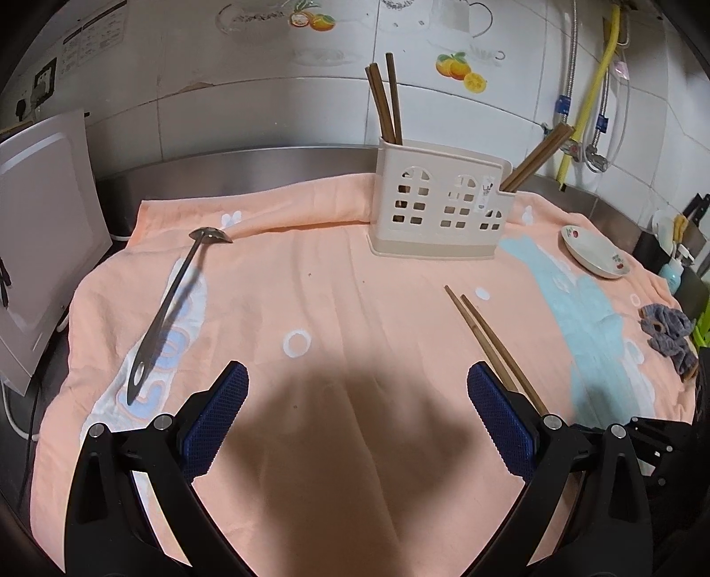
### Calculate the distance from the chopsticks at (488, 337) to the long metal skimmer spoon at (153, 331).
33.0 cm

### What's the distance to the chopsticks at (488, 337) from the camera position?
25.3 cm

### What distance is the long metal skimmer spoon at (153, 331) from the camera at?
20.4 cm

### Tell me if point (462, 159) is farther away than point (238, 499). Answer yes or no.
yes

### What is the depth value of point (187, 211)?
35.0 cm

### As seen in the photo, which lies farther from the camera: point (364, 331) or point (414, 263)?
point (414, 263)

